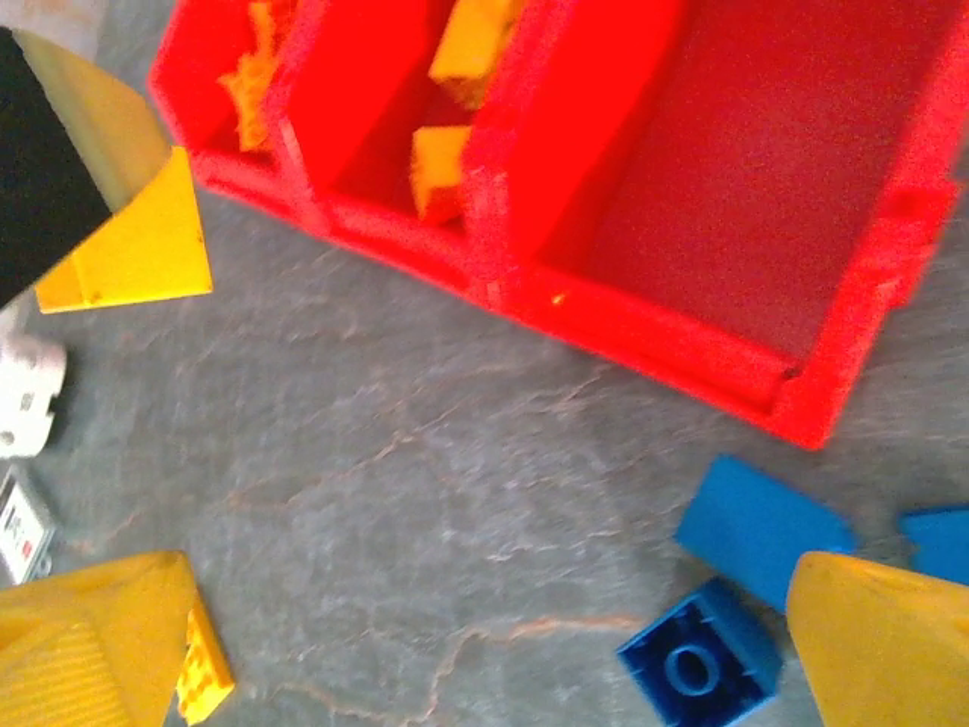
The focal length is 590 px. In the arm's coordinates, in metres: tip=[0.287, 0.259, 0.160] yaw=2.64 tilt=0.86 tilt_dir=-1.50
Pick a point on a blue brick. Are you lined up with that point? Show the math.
Blue brick: at (936, 530)
Spot straight below the gripper: (680, 541)
Error right in the image ~ 0.067 m
Error up in the image ~ 0.003 m
Image right, in the arm's axes = (cos(yaw), sin(yaw)) = (cos(2.64), sin(2.64)) = (-0.877, 0.481)
Image up, in the arm's axes = (-sin(yaw), cos(yaw)) = (-0.481, -0.877)
Move = error right * image right + error up * image up = 0.067 * (-0.877, 0.481) + 0.003 * (-0.481, -0.877) = (-0.060, 0.030) m
New position = tip + move = (0.287, 0.259) + (-0.060, 0.030) = (0.227, 0.289) m
Distance to move = sqrt((-0.060)**2 + 0.030**2) = 0.067 m
Lined up (within 0.02 m)? 0.067 >= 0.02, so no
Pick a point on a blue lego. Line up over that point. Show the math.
Blue lego: at (748, 523)
Spot straight below the gripper: (680, 541)
Error right in the image ~ 0.021 m
Error up in the image ~ 0.006 m
Image right, in the arm's axes = (cos(yaw), sin(yaw)) = (cos(2.64), sin(2.64)) = (-0.877, 0.481)
Image up, in the arm's axes = (-sin(yaw), cos(yaw)) = (-0.481, -0.877)
Move = error right * image right + error up * image up = 0.021 * (-0.877, 0.481) + 0.006 * (-0.481, -0.877) = (-0.021, 0.005) m
New position = tip + move = (0.287, 0.259) + (-0.021, 0.005) = (0.266, 0.264) m
Distance to move = sqrt((-0.021)**2 + 0.005**2) = 0.022 m
Lined up before the move (within 0.02 m)? 0.022 >= 0.02, so no
